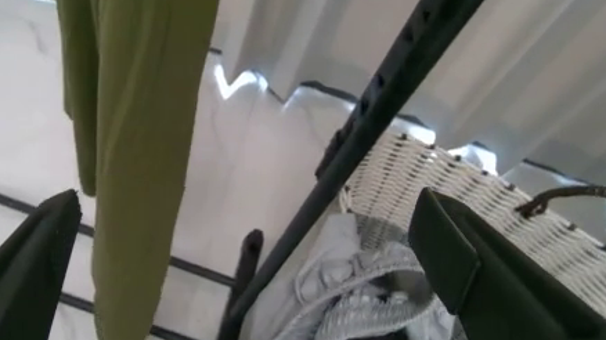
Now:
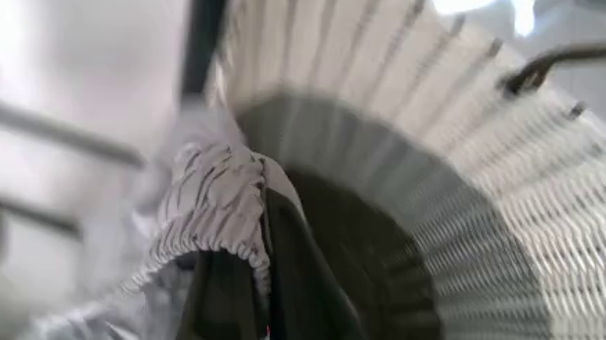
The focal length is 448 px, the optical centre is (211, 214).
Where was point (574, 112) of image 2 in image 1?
[570, 228]
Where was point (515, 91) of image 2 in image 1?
[529, 215]
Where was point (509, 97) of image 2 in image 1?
[525, 218]
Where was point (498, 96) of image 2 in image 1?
[516, 217]
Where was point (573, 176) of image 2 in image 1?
[574, 274]
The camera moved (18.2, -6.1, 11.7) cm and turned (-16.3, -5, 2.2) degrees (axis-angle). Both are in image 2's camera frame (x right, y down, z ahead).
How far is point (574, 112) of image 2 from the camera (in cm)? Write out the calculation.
Same point in image 1: (570, 228)
Lens distortion: too large to triangulate
Depth by eye ≈ 35.2 cm
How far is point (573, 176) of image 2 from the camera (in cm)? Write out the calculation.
Same point in image 1: (574, 274)
Lens distortion: too large to triangulate
Depth by eye ≈ 38.8 cm
